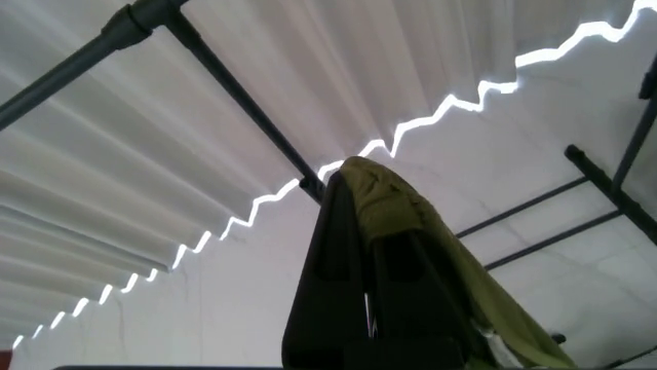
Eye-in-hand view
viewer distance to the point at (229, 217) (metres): 1.7
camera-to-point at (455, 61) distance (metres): 1.3
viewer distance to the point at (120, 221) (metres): 1.5
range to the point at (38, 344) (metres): 1.9
